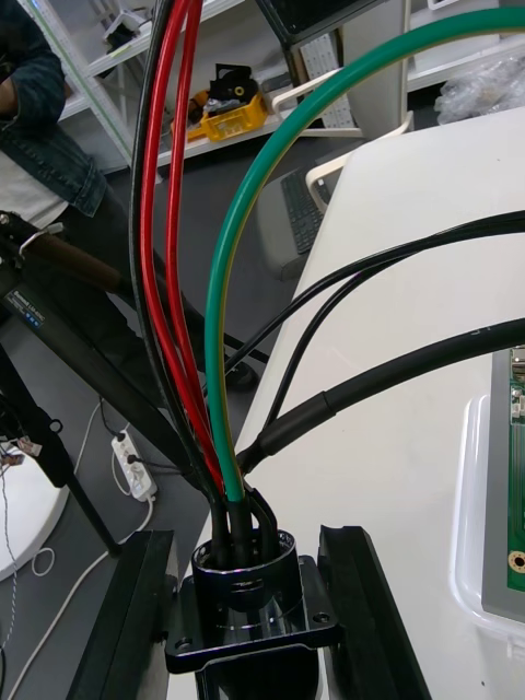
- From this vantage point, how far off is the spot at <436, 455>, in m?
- About 0.405 m.
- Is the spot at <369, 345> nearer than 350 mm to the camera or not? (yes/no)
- No.
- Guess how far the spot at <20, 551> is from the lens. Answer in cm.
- Maybe 164.6 cm.
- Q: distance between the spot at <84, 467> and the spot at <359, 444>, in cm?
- The distance is about 181.9 cm.
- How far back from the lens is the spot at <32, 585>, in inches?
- 62.9 in.
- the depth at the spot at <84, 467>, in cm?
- The camera is 195.8 cm from the spot at <84, 467>.
